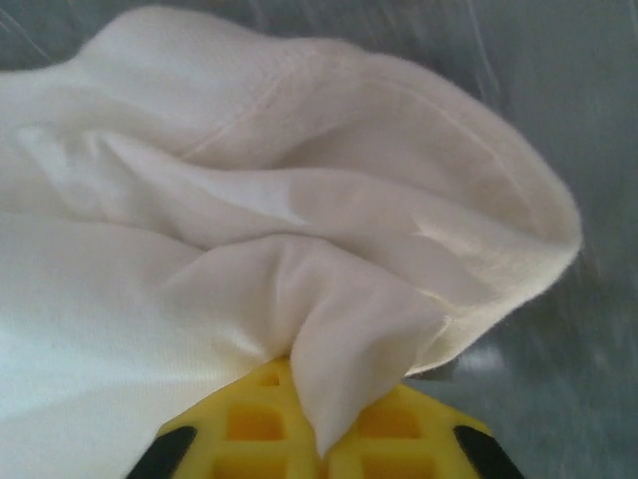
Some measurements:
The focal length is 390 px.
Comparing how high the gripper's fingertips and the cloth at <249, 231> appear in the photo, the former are lower.
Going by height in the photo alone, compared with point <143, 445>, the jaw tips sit higher.
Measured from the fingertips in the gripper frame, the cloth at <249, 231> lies 0.016 m to the left, 0.037 m up and 0.006 m forward.
